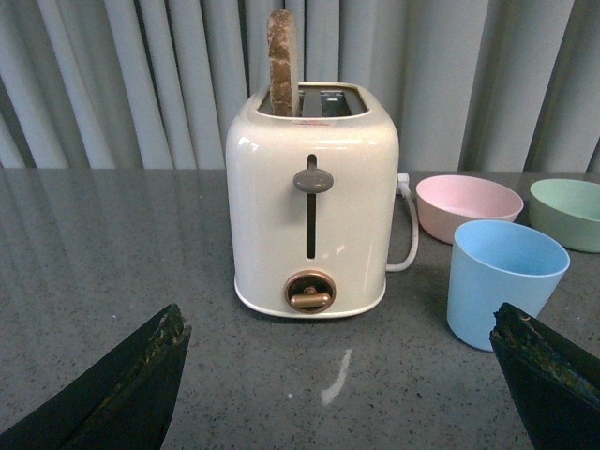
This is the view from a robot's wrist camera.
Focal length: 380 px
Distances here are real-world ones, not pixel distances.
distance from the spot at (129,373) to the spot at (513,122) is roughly 66.0 centimetres
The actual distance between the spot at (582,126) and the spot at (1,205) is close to 86.7 centimetres.
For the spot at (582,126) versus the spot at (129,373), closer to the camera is the spot at (129,373).
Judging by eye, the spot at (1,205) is 51.1 centimetres from the camera.
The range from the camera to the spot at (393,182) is 26.5 centimetres.
